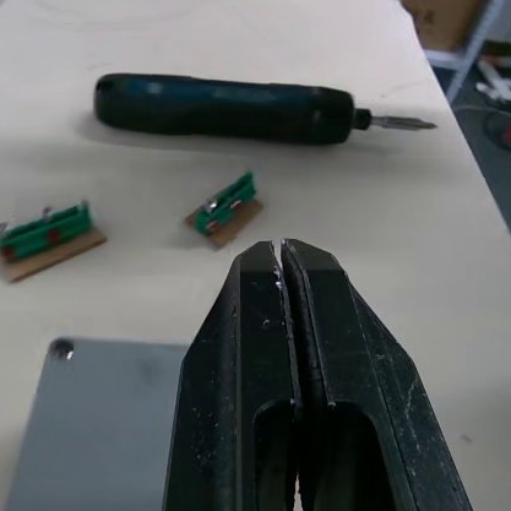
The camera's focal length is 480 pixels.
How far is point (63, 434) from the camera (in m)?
0.142
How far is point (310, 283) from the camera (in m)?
0.074
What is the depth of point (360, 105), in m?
0.376
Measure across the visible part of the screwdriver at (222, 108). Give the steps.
True size ≈ 24.8 cm
Edge pixels: (94, 99), (430, 123)
Apparent size = sqrt((430 - 94)^2 + (123 - 99)^2) = 337 px
